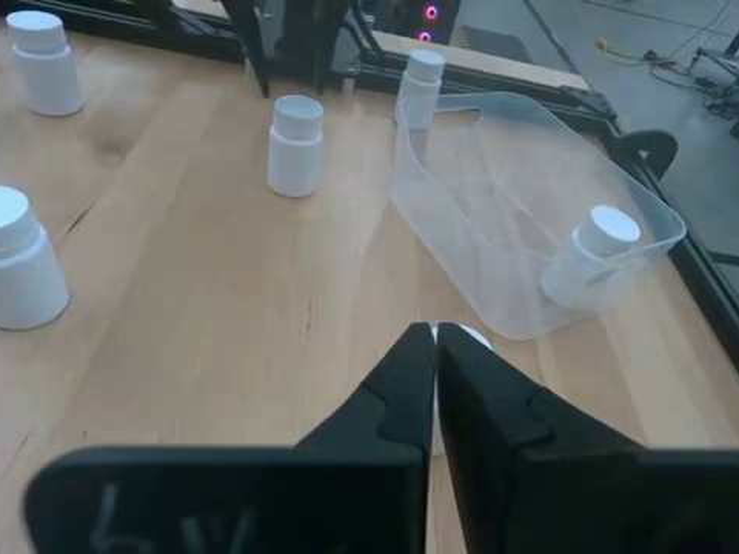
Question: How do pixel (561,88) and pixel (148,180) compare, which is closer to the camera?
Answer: pixel (148,180)

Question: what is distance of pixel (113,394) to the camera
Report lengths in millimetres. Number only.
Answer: 260

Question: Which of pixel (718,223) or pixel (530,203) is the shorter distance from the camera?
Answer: pixel (530,203)

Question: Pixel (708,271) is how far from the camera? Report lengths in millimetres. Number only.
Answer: 414

